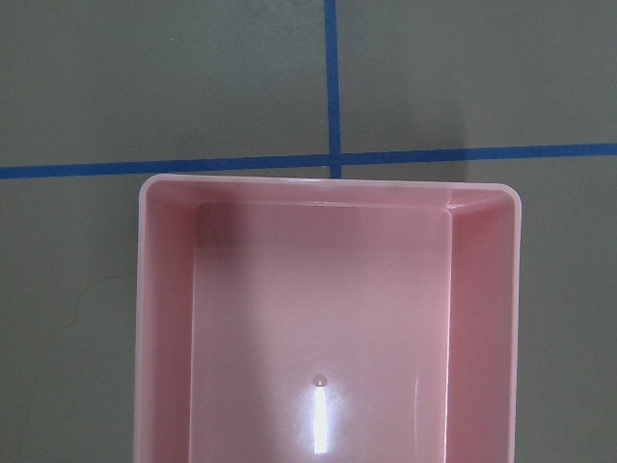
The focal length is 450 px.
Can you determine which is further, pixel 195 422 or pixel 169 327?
pixel 195 422

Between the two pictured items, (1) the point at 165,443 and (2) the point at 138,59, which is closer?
(1) the point at 165,443

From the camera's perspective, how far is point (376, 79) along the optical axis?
15.33 inches

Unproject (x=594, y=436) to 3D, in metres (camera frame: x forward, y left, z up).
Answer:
(0.394, -0.253, -0.183)

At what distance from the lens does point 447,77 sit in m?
0.390

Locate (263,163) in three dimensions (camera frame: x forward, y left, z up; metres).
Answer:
(0.390, 0.040, 0.058)

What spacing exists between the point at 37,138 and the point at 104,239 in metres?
0.106

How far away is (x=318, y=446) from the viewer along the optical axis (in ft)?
1.278

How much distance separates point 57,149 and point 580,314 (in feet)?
1.583

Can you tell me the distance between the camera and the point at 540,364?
0.393 m

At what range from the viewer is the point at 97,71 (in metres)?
0.389

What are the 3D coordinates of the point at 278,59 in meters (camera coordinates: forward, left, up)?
(0.389, 0.028, 0.149)

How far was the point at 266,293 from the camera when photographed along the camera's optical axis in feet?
1.274

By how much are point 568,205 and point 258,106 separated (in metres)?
0.285

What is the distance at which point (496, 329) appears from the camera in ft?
1.011

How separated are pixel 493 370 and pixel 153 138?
32.9 centimetres

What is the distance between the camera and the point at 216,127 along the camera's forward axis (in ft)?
1.278

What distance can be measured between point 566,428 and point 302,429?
0.234 meters

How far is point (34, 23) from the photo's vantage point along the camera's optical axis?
388 millimetres

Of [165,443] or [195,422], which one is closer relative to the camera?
[165,443]

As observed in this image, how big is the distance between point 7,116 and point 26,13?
0.091 meters
